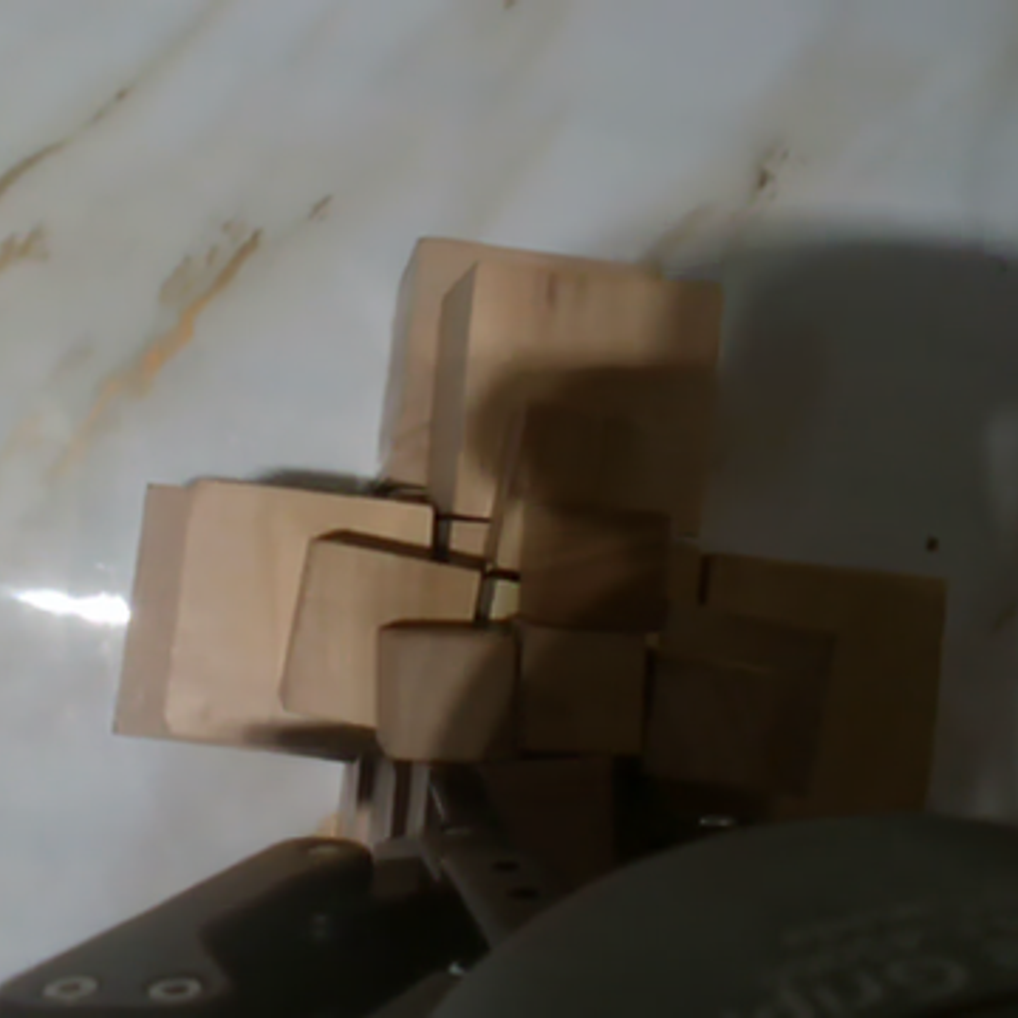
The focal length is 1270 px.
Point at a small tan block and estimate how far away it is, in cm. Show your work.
Location: (448, 663)
Endpoints: (444, 757), (449, 622)
Apparent size = sqrt((449 - 444)^2 + (757 - 622)^2) = 135 px
True size: about 2.1 cm
Depth = focal length * true size / apparent size = 1270 * 2.1 / 135 = 19.8 cm
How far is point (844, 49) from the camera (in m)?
0.36
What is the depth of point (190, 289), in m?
0.35
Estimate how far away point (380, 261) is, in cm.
35.7
